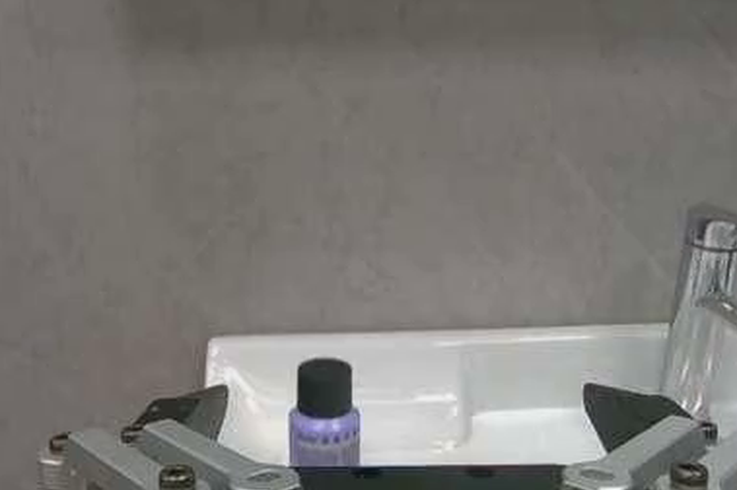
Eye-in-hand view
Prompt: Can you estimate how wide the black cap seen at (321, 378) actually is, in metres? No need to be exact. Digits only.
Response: 0.03

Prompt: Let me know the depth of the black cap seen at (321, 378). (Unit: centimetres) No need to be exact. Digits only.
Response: 46

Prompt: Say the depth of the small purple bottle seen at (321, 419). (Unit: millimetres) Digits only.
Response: 462

